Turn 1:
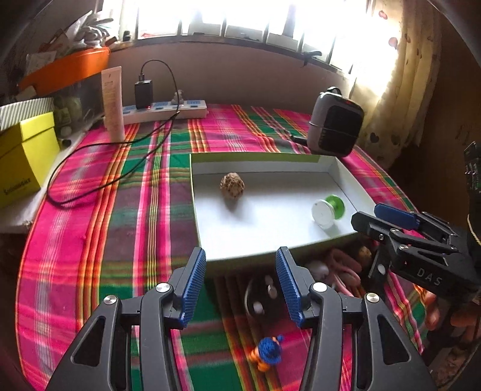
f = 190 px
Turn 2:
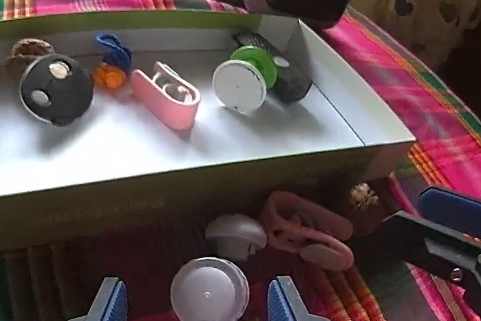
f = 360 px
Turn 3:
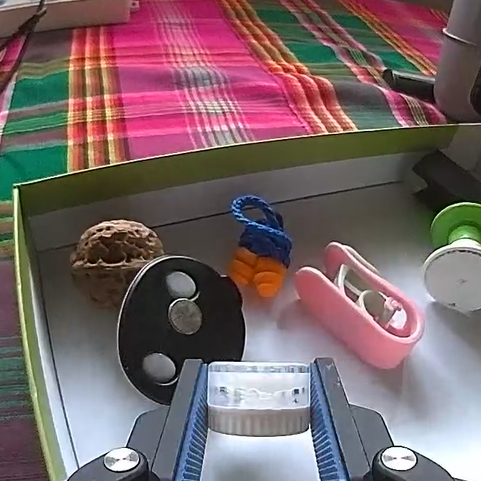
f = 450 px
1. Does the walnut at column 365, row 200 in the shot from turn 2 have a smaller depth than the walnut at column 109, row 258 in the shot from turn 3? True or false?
false
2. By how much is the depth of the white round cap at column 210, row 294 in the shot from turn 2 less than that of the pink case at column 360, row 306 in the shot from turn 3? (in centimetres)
2.7 cm
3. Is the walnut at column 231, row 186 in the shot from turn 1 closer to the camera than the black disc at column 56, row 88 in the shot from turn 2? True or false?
false
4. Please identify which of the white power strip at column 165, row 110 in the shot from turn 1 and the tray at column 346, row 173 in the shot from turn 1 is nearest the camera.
the tray
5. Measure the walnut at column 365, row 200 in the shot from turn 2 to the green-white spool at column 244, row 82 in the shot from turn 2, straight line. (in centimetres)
10.0 cm
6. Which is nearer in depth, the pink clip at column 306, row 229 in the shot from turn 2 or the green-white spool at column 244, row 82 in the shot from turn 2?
the pink clip
